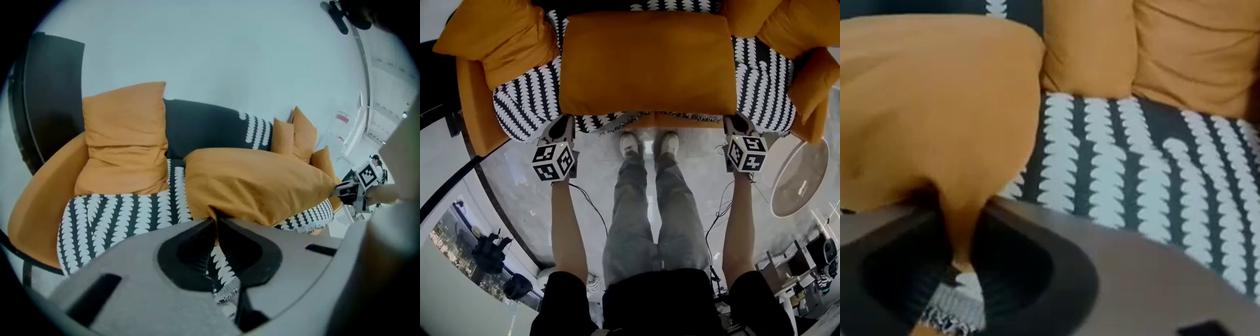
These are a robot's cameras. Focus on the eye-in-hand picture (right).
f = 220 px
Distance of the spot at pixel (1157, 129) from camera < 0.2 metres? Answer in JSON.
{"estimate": false}
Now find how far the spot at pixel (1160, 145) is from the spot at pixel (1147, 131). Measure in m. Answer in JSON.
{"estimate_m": 0.03}
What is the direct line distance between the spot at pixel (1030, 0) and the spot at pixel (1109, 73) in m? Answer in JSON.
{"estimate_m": 0.21}
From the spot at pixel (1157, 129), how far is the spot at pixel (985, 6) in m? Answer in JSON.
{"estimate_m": 0.40}
